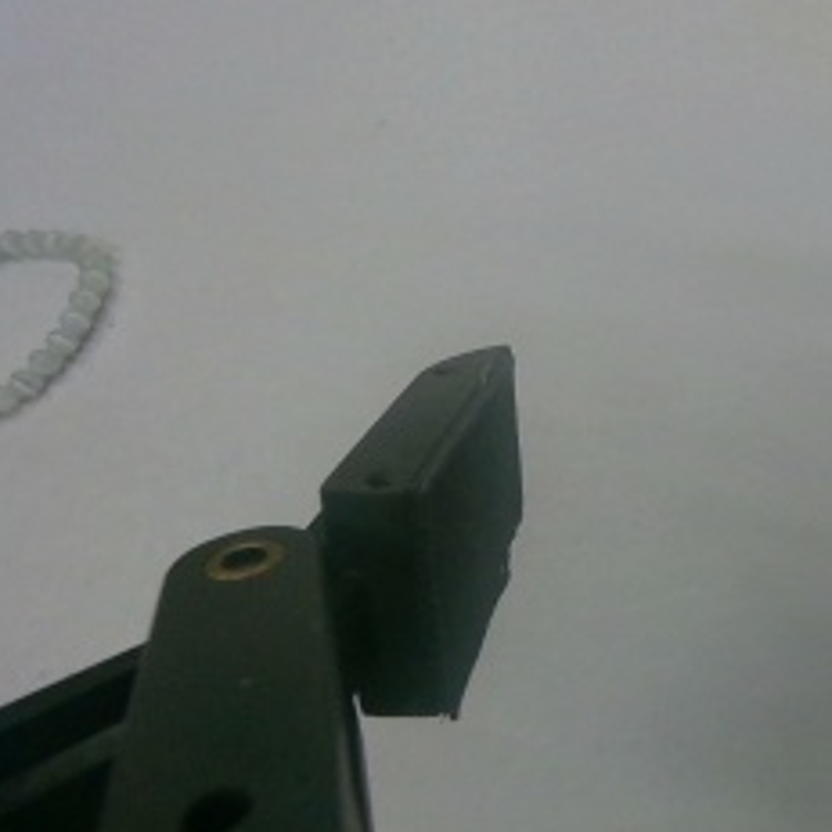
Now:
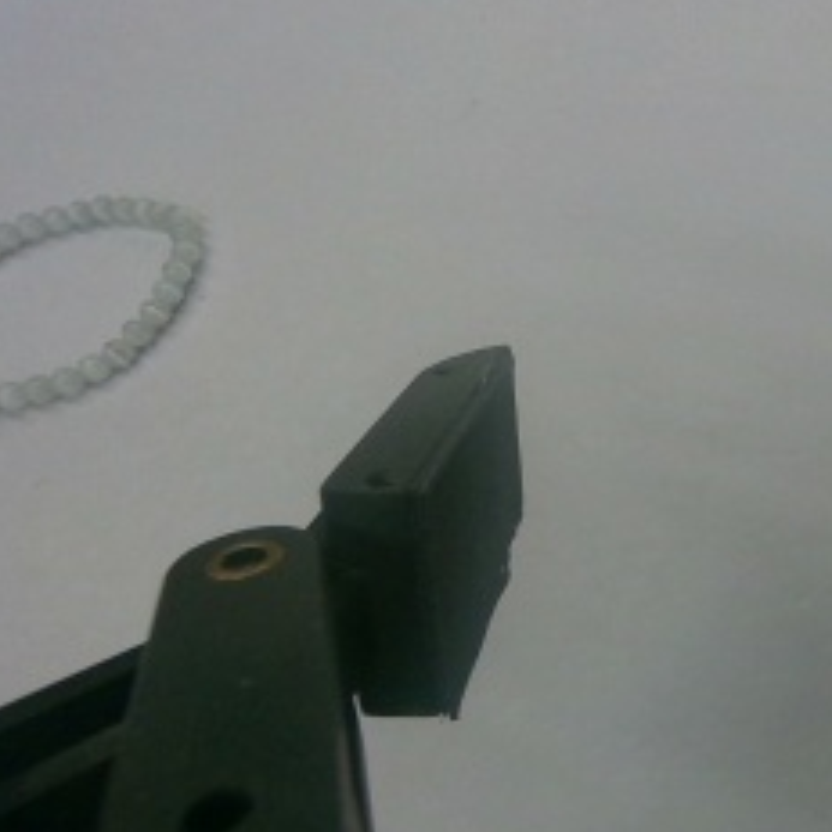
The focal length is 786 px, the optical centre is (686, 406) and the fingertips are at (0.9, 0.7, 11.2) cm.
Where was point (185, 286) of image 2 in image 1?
[93, 314]
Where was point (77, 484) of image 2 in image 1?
out of view
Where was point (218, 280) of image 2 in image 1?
[129, 308]
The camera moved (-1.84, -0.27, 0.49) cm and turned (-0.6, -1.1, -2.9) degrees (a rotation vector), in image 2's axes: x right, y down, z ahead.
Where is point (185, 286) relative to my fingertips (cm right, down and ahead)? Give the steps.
Match in image 1: (93, 314)
Lens distortion: small
Without the rotation = (93, 314) rotated by (0.6, 1.1, 2.9) degrees = (121, 278)
Parallax in x = 121 - 185 = -64 px
Pixels from centre = 121 - 686 = -565 px
Depth = (focal length * move right - pixels from centre * move ahead) / parallax = (786 * (-1.84) - (-565) * 0.49) / (-64) = (-1446.24 - (-276.85)) / (-64) = -1169.39 / (-64) = 18.3 cm
Right of the camera = (x - centre x) * depth / focal length = (185 - 686) * 18.3 / 786 = -11.7 cm
Down from the camera = (y - centre y) * depth / focal length = (286 - 406) * 18.3 / 786 = -2.8 cm
Offset = (right, down, depth) - fingertips = (-11.7, -2.8, 18.3) - (0.9, 0.7, 11.2) = (-12.6, -3.5, 7.1) cm
Would the fingertips close on that exact spot? no
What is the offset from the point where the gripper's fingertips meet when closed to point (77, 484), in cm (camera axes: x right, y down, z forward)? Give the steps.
Match in image 1: out of view, so can't triangulate
Depth ≈ 15.8 cm
Right of the camera ≈ -12.4 cm
Down from the camera ≈ 1.6 cm
Offset = (right, down, depth) - fingertips = (-12.4, 1.6, 15.8) - (0.9, 0.7, 11.2) = (-13.3, 0.9, 4.6) cm
Would the fingertips close on that exact spot? no
